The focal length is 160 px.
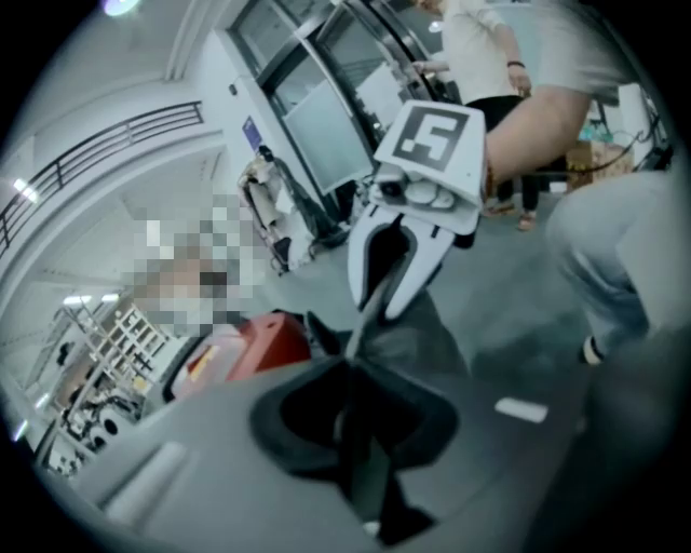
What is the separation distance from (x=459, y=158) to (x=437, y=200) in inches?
1.43

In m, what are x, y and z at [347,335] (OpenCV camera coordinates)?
(0.000, 0.060, 0.163)

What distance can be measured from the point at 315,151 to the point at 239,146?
1.071m

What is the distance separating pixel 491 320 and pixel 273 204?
2328mm

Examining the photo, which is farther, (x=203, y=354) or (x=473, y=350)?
(x=473, y=350)

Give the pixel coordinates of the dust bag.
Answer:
(416, 335)

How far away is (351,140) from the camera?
1.572 m

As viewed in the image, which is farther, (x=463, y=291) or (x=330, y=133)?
(x=330, y=133)

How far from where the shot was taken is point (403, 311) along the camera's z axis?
0.480 ft

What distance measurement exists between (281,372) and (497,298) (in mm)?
705

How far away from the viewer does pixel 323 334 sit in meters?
0.144

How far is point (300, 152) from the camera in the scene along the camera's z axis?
5.847ft

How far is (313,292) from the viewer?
45.64 inches

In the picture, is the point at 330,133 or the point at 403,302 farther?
the point at 330,133

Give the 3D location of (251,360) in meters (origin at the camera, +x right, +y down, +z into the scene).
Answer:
(-0.081, 0.070, 0.116)

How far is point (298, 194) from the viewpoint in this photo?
5.459 feet

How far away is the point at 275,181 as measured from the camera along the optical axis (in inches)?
68.46

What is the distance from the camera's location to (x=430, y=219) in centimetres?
12.5
